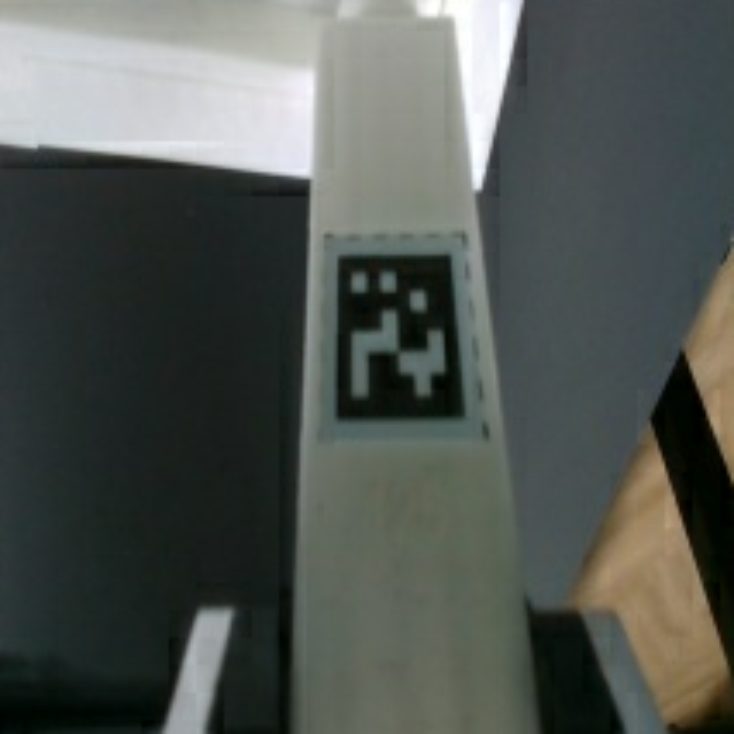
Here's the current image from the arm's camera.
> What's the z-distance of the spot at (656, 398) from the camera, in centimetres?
Estimated at 34.0 cm.
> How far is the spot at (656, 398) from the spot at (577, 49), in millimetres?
roughly 165 mm
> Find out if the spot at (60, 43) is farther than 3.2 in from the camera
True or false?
True
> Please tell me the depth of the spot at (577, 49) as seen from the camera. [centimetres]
About 23.4 cm.
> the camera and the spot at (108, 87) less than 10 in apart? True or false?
True
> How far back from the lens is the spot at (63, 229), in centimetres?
24.9 cm or so.
